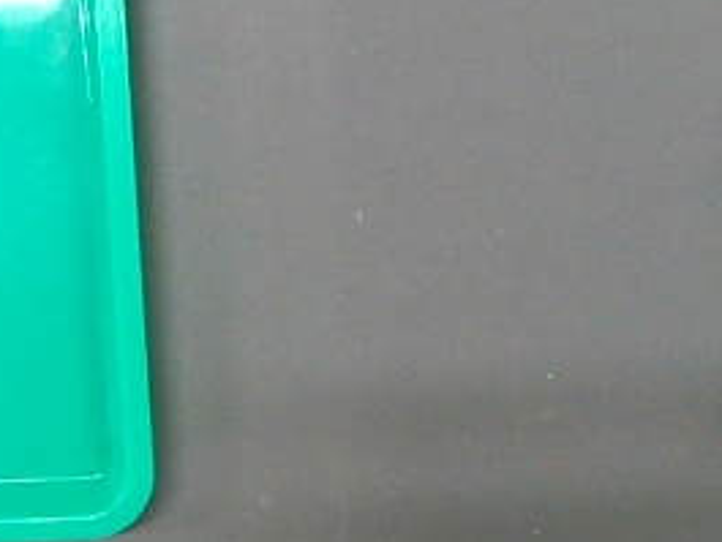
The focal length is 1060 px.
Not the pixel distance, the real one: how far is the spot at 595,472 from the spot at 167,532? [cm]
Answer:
approx. 23 cm
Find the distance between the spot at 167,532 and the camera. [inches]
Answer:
approx. 22 in
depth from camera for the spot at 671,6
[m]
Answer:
approx. 0.56 m
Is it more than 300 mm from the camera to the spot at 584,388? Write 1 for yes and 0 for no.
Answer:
1
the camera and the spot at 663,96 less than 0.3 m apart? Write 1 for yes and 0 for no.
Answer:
0
